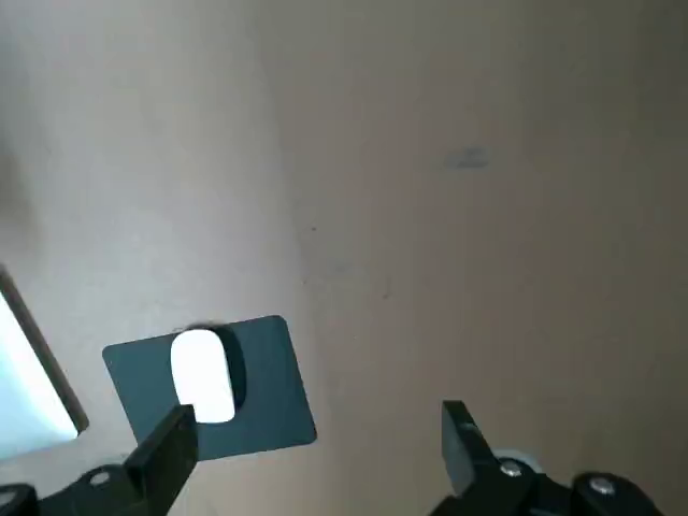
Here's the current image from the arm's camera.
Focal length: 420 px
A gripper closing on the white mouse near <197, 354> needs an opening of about 5.9 cm.
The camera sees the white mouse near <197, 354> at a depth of 42.5 cm.
